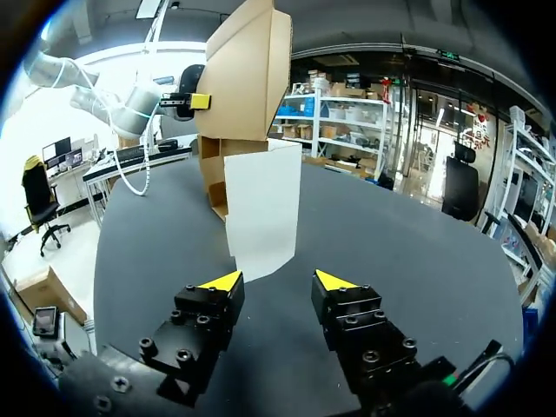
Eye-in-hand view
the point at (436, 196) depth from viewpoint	104.7 in
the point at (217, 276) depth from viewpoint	7.3 in
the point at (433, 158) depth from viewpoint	124.3 in
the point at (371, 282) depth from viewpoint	7.1 in
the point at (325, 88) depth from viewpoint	96.7 in
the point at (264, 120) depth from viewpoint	5.4 in
